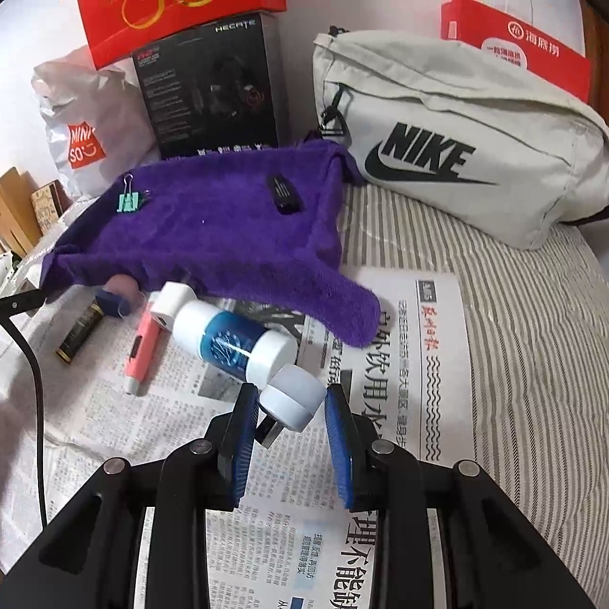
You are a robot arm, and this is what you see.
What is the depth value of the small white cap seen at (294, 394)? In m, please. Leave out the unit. 0.108
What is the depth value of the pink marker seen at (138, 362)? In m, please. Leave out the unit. 0.183
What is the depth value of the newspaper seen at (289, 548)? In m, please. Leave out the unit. 0.115
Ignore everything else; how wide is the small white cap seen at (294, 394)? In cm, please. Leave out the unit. 2.1
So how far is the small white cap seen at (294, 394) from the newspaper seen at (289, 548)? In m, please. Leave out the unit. 0.090
